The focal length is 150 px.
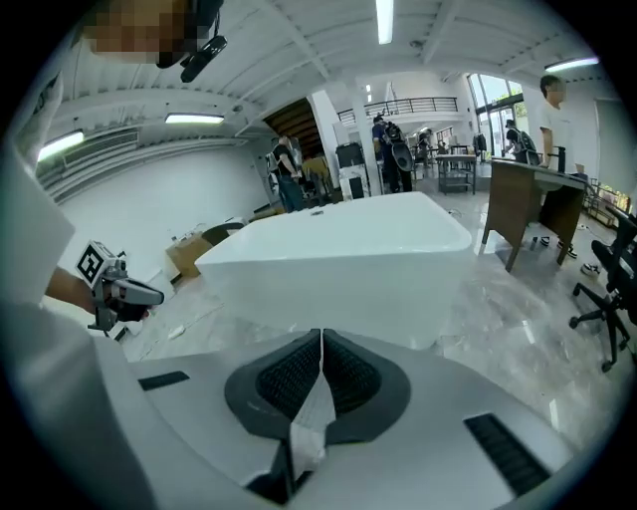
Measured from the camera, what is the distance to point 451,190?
2.329 m

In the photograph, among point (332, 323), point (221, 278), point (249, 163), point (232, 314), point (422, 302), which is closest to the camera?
point (422, 302)

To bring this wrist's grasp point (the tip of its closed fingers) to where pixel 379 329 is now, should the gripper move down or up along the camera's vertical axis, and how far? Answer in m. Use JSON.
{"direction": "down", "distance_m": 0.256}

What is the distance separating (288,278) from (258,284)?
213 mm

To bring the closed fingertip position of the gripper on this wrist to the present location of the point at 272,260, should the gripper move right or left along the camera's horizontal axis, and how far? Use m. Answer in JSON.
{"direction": "left", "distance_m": 0.177}

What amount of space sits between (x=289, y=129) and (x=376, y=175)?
110.41 inches

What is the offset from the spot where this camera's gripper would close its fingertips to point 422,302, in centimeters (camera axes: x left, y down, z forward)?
(-34.0, 10.0, 31.6)

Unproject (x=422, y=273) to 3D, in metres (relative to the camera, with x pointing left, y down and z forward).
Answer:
(-0.285, 0.050, 0.371)

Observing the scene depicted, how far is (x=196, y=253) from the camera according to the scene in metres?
2.142

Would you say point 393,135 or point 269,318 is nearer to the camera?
point 269,318

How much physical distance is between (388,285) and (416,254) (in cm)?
13.1

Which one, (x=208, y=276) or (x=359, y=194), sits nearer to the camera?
(x=208, y=276)

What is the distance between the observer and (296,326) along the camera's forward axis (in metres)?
0.792

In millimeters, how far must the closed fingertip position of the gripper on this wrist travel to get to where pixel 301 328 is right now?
767

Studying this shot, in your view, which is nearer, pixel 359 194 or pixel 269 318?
pixel 269 318

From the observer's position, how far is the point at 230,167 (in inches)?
133.77

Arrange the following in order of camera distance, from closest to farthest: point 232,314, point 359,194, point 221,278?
1. point 221,278
2. point 232,314
3. point 359,194

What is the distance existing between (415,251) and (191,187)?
4.091 m

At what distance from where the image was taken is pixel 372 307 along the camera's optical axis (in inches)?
19.95

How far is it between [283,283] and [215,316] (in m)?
1.095

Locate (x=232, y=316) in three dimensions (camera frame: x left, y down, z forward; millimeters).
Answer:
(754, 520, 1119)

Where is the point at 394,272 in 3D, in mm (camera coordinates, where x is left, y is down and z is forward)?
(-211, 49, 401)

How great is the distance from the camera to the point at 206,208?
291.9 centimetres

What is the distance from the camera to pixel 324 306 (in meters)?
0.595

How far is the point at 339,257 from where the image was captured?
43.9 centimetres

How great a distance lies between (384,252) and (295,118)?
4474 millimetres

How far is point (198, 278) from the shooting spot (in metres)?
2.040
